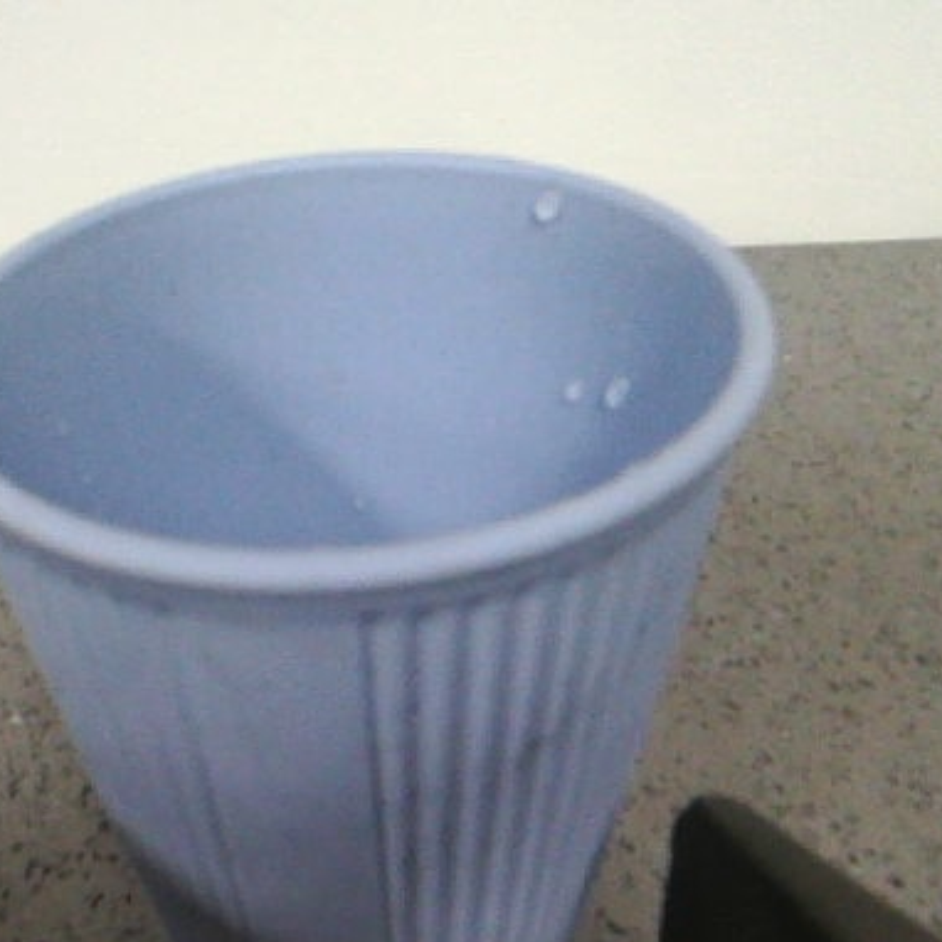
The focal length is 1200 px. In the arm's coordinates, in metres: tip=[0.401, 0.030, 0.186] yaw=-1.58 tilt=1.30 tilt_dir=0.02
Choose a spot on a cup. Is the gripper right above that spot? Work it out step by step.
Cup: pixel (348, 617)
Going straight down, the gripper lands at: (314, 893)
Gap right in the image ~ 0.007 m
Gap up in the image ~ 0.000 m
Image right, in the arm's axes = (cos(yaw), sin(yaw)) = (cos(-1.58), sin(-1.58)) = (-0.009, -1.000)
Image up, in the arm's axes = (-sin(yaw), cos(yaw)) = (1.000, -0.009)
Move = gap right * image right + gap up * image up = 0.007 * (-0.009, -1.000) + 0.000 * (1.000, -0.009) = (0.000, -0.007) m
Goal = tip + move = (0.401, 0.030) + (0.000, -0.007) = (0.401, 0.023) m
Length of the move = sqrt(0.000**2 + (-0.007)**2) = 0.007 m
Lined up (within 0.02 m)? 0.007 < 0.02, so yes
